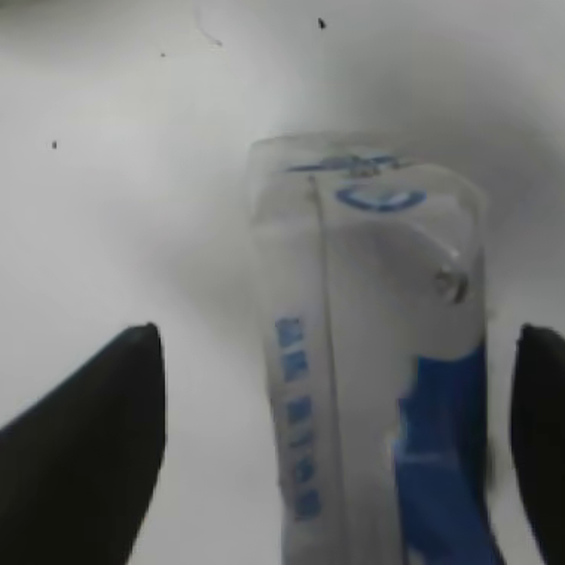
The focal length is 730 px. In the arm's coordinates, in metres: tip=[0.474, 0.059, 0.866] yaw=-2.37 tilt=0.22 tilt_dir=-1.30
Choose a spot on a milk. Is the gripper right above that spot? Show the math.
Milk: at (367, 342)
Going straight down, the gripper lands at: (340, 384)
Error right in the image ~ 0.003 m
Error up in the image ~ 0.011 m
Image right, in the arm's axes = (cos(yaw), sin(yaw)) = (cos(-2.37), sin(-2.37)) = (-0.717, -0.697)
Image up, in the arm's axes = (-sin(yaw), cos(yaw)) = (0.697, -0.717)
Move = error right * image right + error up * image up = 0.003 * (-0.717, -0.697) + 0.011 * (0.697, -0.717) = (0.006, -0.010) m
New position = tip + move = (0.474, 0.059) + (0.006, -0.010) = (0.480, 0.049) m
Length of the move = sqrt(0.006**2 + (-0.010)**2) = 0.012 m
Lined up (within 0.02 m)? 0.012 < 0.02, so yes
